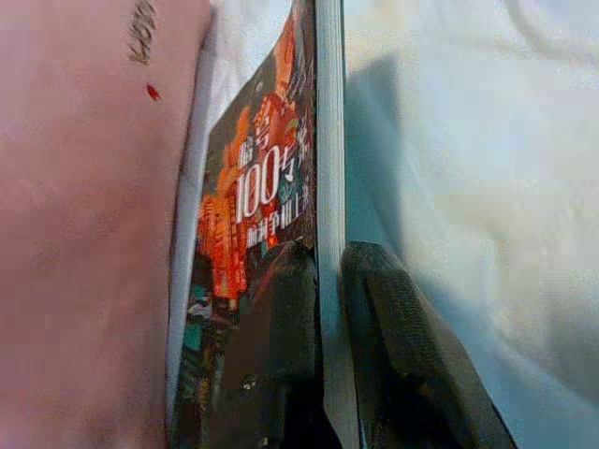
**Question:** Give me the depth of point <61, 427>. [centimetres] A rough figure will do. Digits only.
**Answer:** 17

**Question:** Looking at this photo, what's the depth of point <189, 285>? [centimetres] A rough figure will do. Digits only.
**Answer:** 23

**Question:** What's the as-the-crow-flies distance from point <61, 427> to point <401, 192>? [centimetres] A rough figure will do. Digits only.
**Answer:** 18

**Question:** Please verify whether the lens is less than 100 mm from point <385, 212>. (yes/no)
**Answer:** no

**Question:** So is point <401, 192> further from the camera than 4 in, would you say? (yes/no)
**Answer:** yes

